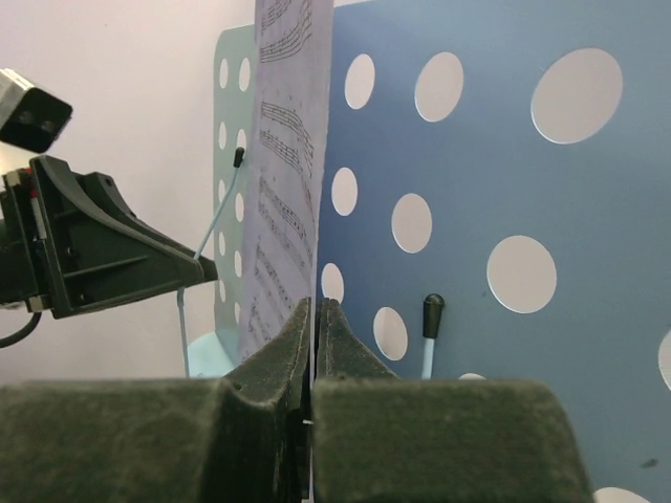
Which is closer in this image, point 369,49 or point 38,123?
point 369,49

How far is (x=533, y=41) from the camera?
3.98 inches

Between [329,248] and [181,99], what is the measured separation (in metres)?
0.60

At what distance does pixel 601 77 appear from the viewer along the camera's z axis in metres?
0.09

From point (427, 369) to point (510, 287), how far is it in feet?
0.13

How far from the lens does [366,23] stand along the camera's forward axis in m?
0.15

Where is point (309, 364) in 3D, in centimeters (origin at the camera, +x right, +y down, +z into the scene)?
(-0.6, 2.4, 8.8)

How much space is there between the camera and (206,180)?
73.1 cm

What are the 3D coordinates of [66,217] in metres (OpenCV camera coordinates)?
(-0.171, -0.023, 0.255)

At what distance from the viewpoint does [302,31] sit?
0.450 feet

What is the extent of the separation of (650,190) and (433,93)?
68 millimetres

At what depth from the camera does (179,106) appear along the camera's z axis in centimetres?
67.3

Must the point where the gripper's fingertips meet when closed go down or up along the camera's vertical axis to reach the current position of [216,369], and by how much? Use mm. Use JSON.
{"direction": "down", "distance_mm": 75}

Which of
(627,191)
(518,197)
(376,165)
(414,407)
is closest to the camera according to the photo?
(414,407)

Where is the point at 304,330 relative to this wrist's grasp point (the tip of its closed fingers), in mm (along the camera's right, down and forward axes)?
(-3, 1, -40)

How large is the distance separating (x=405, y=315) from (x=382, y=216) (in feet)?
0.12

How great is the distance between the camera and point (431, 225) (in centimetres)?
13.4

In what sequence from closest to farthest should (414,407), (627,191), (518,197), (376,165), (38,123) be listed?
(414,407) < (627,191) < (518,197) < (376,165) < (38,123)

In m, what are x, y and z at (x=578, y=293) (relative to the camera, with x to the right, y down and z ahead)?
(0.057, 0.009, 0.097)

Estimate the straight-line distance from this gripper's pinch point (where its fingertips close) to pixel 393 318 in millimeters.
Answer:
27

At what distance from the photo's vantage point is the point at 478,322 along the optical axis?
122 mm

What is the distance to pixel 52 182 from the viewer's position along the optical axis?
25.2 centimetres

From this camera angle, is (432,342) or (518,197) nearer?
(518,197)

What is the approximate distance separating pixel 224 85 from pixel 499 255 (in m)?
0.25

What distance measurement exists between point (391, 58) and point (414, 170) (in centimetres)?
4.1

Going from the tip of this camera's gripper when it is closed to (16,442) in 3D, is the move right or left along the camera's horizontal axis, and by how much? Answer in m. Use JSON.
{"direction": "left", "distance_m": 0.018}

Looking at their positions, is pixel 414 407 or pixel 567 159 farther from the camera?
pixel 567 159
